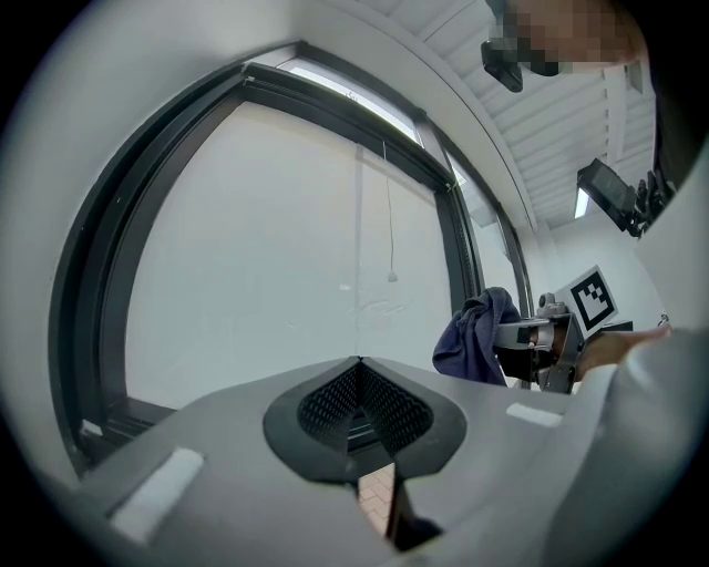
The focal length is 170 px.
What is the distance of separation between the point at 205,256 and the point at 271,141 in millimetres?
323

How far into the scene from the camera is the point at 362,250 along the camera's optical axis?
0.387 meters

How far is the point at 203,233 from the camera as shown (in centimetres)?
21.8

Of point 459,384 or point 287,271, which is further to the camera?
point 287,271

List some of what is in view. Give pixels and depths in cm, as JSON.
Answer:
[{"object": "cloth", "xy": [479, 339], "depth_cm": 15.8}]

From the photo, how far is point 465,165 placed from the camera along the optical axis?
50.31 inches

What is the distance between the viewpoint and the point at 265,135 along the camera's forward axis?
0.309 m

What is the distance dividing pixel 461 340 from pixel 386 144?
57.4 cm

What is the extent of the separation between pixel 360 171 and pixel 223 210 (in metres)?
0.386

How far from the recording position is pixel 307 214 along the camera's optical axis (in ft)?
1.085

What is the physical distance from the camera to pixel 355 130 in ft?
1.329

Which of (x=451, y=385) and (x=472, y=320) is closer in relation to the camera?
(x=451, y=385)

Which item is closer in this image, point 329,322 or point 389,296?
point 329,322

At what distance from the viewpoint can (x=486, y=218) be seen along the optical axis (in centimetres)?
160.3

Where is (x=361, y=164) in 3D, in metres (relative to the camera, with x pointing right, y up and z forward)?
(0.016, 0.361, 0.462)

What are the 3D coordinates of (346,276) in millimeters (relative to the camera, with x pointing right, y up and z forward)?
(-22, 7, 348)

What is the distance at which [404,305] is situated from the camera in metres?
0.421

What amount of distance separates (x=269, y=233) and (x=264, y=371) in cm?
24.0
